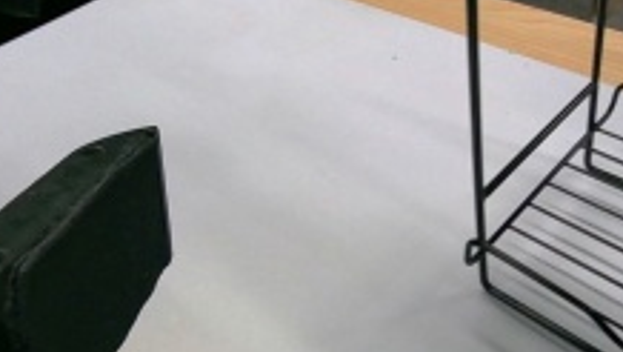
[request] Camera-to-spot at pixel (241, 35) range? A rough figure will do. Reply in plain English.
[reply] About 54 cm from the camera.
[request] Where in the image do you see the rack, and how far from the camera (in centimeters)? It may not be in the frame, in which case answer "NOT_FOUND".
[reply] (604, 241), 31 cm
